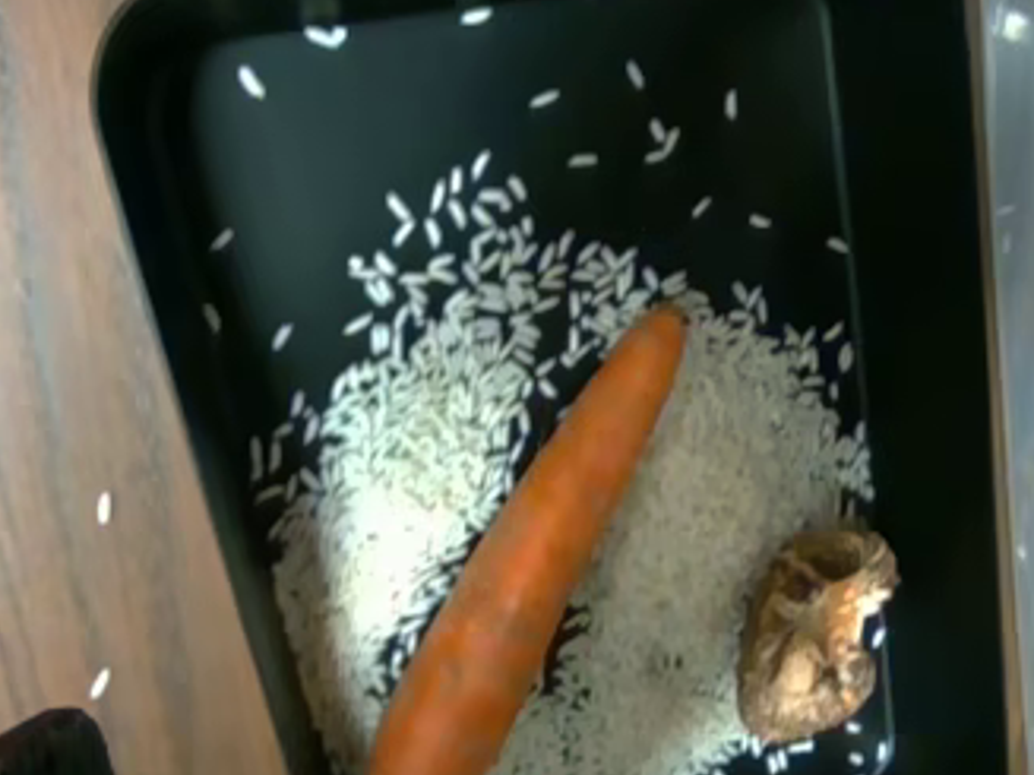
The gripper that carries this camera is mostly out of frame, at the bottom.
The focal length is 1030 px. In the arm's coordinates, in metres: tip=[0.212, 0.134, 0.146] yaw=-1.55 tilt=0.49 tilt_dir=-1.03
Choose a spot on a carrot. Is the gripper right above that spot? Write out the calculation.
Carrot: at (475, 665)
Where the gripper would land: (306, 409)
Gap right in the image ≈ 0.031 m
Gap up in the image ≈ -0.058 m
Image right, in the arm's axes = (cos(yaw), sin(yaw)) = (cos(-1.55), sin(-1.55)) = (0.021, -1.000)
Image up, in the arm's axes = (-sin(yaw), cos(yaw)) = (1.000, 0.021)
Move = gap right * image right + gap up * image up = 0.031 * (0.021, -1.000) + (-0.058) * (1.000, 0.021) = (-0.057, -0.032) m
Goal = tip + move = (0.212, 0.134) + (-0.057, -0.032) = (0.155, 0.102) m
Length of the move = sqrt((-0.057)^2 + (-0.032)^2) = 0.065 m
Lined up (within 0.02 m)? 0.065 >= 0.02, so no
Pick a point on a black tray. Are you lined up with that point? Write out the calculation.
Black tray: at (785, 1)
Where the gripper would land: (306, 409)
Gap right in the image ≈ 0.122 m
Gap up in the image ≈ 0.095 m
Image right, in the arm's axes = (cos(yaw), sin(yaw)) = (cos(-1.55), sin(-1.55)) = (0.021, -1.000)
Image up, in the arm's axes = (-sin(yaw), cos(yaw)) = (1.000, 0.021)
Move = gap right * image right + gap up * image up = 0.122 * (0.021, -1.000) + 0.095 * (1.000, 0.021) = (0.098, -0.120) m
Goal = tip + move = (0.212, 0.134) + (0.098, -0.120) = (0.310, 0.014) m
Length of the move = sqrt(0.098^2 + (-0.120)^2) = 0.155 m
Lined up (within 0.02 m)? 0.155 >= 0.02, so no
